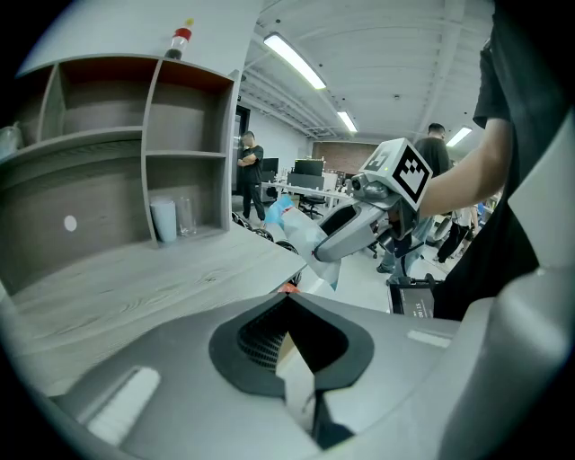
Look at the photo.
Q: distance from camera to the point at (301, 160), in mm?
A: 2539 millimeters.
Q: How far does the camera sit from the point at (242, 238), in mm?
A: 460 millimeters.
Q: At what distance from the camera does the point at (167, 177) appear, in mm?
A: 366 millimeters.
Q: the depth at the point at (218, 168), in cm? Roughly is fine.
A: 45 centimeters.
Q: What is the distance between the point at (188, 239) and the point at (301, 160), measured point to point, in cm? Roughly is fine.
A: 263 centimeters.
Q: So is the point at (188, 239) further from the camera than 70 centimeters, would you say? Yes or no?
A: No.
